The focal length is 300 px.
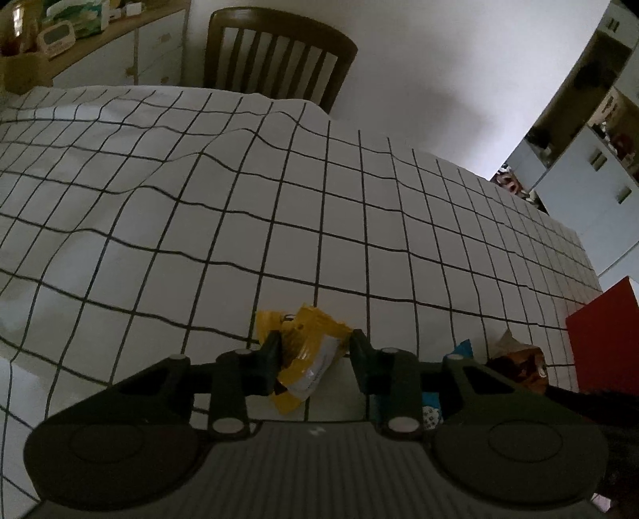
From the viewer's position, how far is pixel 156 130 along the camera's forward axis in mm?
239

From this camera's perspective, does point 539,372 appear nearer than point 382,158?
Yes

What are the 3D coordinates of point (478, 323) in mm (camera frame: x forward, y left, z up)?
(227, -140, -49)

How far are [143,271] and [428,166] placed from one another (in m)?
0.327

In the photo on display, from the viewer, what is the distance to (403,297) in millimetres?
217

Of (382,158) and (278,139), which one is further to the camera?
(382,158)

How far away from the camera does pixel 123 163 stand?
8.17 inches

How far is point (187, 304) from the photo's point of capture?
6.58 inches

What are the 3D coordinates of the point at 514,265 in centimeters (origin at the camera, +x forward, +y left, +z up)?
(29.2, -23.1, 0.1)

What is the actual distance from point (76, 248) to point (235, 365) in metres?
0.156

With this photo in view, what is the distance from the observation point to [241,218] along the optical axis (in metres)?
0.213

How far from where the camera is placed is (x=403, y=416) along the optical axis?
0.205 feet

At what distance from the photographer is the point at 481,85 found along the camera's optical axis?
0.759m

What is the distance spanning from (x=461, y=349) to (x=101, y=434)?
19.4 cm

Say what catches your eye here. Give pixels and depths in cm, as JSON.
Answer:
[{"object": "yellow snack packet", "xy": [308, 359], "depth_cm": 12.7}, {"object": "tablecloth", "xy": [240, 199], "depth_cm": 22.2}]

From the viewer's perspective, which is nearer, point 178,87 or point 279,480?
point 279,480

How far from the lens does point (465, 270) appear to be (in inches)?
10.14

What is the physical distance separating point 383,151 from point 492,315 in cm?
21.5
